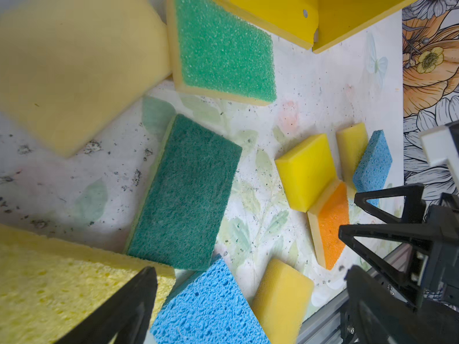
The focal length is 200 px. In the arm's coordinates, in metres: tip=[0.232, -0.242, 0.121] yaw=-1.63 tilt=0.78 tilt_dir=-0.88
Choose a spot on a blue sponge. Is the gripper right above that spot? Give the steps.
Blue sponge: at (210, 307)
Spot straight below the gripper: (187, 234)
Gap right in the image ≈ 0.022 m
Gap up in the image ≈ -0.066 m
Image right, in the arm's axes = (cos(yaw), sin(yaw)) = (cos(-1.63), sin(-1.63)) = (-0.059, -0.998)
Image up, in the arm's axes = (-sin(yaw), cos(yaw)) = (0.998, -0.059)
Move = gap right · image right + gap up · image up = 0.022 · (-0.059, -0.998) + (-0.066) · (0.998, -0.059) = (-0.067, -0.018) m
Goal = tip + move = (0.232, -0.242) + (-0.067, -0.018) = (0.165, -0.260) m
Distance to move = √((-0.067)² + (-0.018)²) = 0.069 m
Lined up (within 0.02 m)? 0.069 ≥ 0.02, so no
